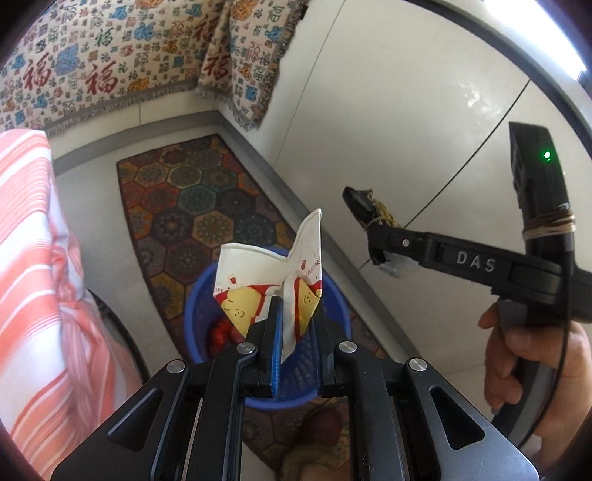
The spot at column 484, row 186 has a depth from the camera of 282 millimeters.
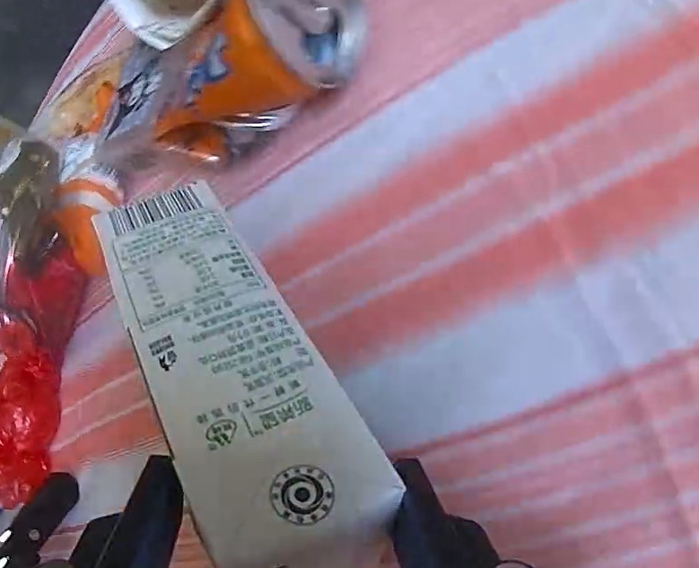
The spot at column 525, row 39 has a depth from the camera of 173 millimeters.
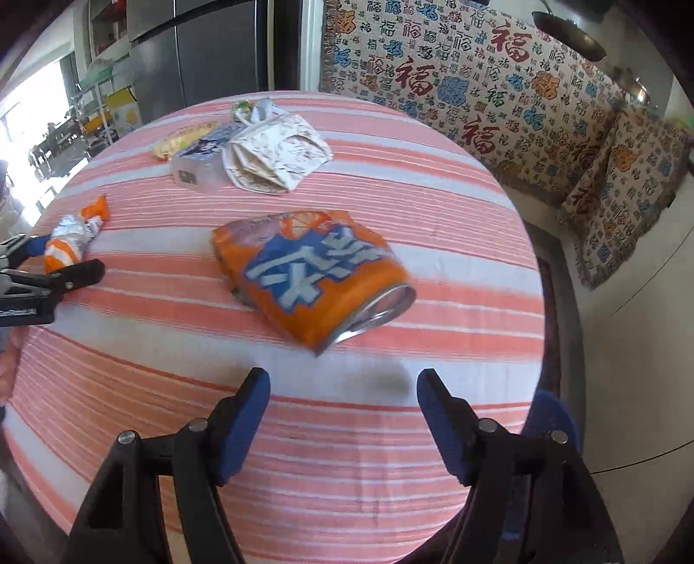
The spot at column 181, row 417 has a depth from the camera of 100 millimeters.
